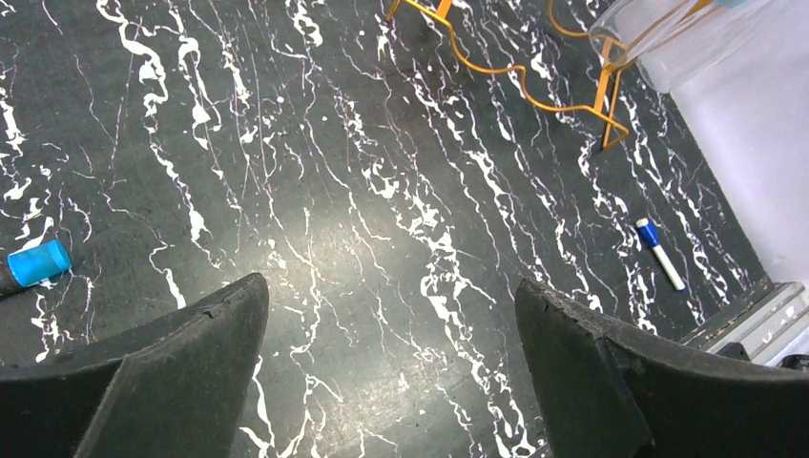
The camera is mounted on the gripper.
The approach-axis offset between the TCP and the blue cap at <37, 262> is 100 millimetres.
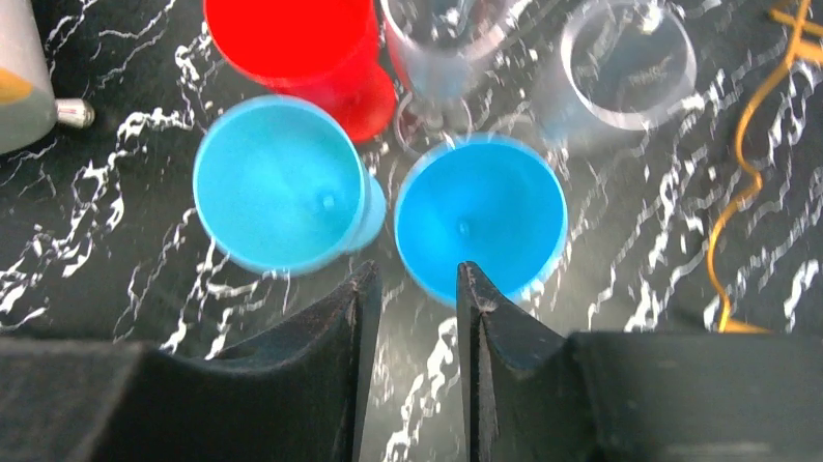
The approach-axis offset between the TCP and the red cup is 188 millimetres.
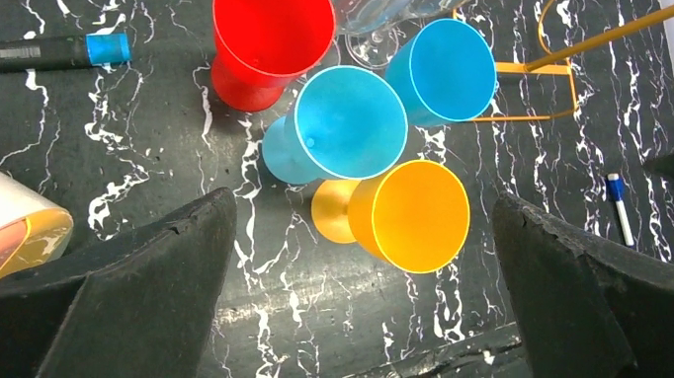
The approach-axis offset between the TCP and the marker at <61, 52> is 214 millimetres.
